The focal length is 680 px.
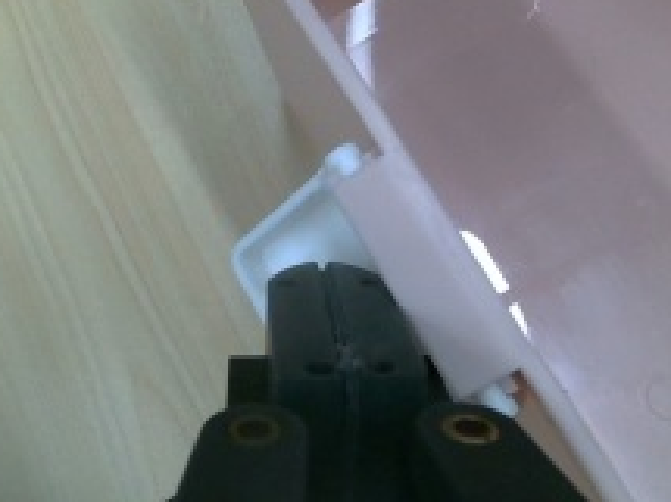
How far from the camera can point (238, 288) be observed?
0.711 ft

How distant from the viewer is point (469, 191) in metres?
0.214

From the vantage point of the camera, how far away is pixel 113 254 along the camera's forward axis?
0.728ft

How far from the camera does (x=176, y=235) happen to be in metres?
0.221

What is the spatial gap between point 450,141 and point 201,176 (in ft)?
0.266

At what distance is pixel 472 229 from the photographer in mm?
212

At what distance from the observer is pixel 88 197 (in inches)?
8.91

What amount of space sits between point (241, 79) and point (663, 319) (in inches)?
5.88

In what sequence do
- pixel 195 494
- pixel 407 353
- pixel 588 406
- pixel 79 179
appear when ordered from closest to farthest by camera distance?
pixel 195 494
pixel 407 353
pixel 588 406
pixel 79 179

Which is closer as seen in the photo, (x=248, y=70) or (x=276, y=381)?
(x=276, y=381)

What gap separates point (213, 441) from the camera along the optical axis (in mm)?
69

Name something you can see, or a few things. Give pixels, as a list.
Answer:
- white latch (307,238)

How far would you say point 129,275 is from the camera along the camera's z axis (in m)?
0.220

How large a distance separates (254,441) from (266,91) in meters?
0.175

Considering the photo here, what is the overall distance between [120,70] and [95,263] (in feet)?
0.227

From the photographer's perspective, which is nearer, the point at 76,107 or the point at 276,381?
the point at 276,381

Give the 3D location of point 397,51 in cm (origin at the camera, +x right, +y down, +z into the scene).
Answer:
(1.9, -6.4, 22.3)

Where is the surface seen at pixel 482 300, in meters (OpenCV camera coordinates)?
(0.018, 0.006, 0.088)
